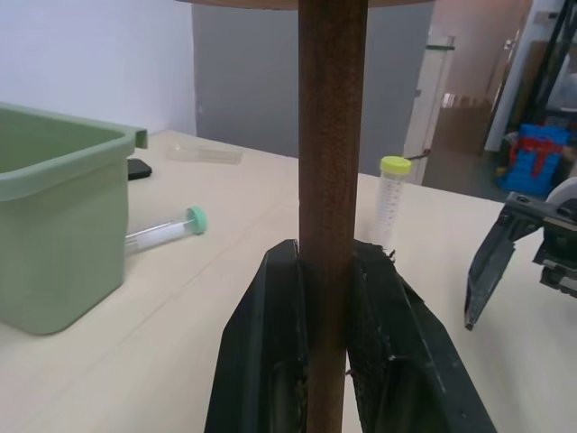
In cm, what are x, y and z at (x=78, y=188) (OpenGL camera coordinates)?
(-14.8, 2.1, -25.0)

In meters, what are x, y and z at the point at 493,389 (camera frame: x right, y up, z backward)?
(0.155, -0.129, -0.266)

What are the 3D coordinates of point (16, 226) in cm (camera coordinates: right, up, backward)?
(-17.0, -0.5, -22.0)

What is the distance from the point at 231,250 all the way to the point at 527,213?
289 mm

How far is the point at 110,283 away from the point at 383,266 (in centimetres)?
31.1

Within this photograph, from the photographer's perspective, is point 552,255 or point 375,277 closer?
point 375,277

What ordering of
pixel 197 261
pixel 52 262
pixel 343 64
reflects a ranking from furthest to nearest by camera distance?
pixel 197 261
pixel 52 262
pixel 343 64

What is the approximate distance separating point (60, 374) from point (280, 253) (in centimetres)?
26.2

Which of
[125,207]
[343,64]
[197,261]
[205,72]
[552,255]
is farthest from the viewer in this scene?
[205,72]

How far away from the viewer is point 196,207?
431 mm

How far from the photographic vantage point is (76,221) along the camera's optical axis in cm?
25.9

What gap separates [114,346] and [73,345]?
33 mm

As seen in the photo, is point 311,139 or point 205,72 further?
point 205,72

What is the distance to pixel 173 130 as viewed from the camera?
873 millimetres

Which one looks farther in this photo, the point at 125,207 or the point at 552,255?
the point at 125,207

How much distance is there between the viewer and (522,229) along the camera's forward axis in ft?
0.683

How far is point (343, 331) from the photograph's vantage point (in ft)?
0.268

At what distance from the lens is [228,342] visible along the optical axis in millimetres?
64

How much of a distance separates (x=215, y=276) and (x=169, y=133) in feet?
1.692

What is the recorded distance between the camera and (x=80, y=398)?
0.793ft

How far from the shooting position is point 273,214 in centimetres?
48.6

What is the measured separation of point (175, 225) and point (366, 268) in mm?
368

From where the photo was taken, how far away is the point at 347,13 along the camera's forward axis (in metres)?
0.063
